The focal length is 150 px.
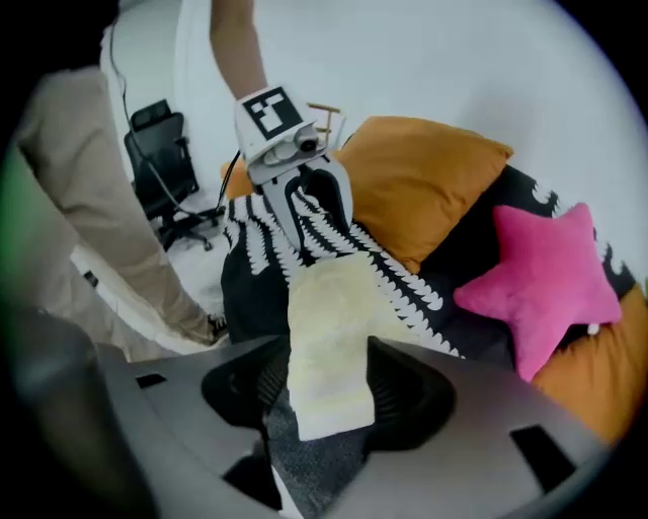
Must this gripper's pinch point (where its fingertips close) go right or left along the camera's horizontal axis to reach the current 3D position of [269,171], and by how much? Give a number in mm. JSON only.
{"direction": "left", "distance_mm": 63}

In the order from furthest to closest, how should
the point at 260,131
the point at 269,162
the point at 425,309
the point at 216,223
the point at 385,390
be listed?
the point at 216,223 > the point at 425,309 > the point at 269,162 > the point at 260,131 > the point at 385,390

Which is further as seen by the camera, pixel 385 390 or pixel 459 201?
pixel 459 201

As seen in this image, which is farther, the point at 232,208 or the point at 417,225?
the point at 232,208

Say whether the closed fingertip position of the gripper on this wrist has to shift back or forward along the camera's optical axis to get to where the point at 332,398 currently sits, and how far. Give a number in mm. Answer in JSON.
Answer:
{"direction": "forward", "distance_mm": 38}

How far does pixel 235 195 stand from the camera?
61.6 cm

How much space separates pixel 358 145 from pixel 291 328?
1.841 ft

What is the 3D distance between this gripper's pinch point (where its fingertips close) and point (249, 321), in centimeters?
17.0

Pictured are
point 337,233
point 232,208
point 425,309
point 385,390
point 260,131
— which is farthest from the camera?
point 232,208

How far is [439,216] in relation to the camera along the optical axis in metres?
0.263

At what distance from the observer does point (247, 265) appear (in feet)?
1.008

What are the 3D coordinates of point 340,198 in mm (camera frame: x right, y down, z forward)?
(21, -86, 204)

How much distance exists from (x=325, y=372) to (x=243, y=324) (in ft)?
0.480

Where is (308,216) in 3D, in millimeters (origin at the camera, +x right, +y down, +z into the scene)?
(-51, -131, 447)

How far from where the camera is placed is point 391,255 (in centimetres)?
32.6

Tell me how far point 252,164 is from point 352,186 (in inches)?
12.57

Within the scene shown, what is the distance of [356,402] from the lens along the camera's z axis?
0.140 m

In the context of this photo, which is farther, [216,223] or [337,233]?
[216,223]

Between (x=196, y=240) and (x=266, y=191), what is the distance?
1.483 meters

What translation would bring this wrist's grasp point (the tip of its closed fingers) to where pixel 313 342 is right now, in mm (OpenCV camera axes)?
(-9, 55, 83)

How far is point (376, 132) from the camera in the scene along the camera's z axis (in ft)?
1.298

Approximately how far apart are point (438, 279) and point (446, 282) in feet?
0.065

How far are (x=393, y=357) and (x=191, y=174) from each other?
1573 millimetres

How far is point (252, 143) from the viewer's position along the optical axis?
0.140 metres

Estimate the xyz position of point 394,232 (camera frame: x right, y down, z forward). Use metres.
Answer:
(0.149, -0.060, 0.314)

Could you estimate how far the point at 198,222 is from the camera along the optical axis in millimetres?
1242

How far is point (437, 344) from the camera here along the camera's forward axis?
0.624ft
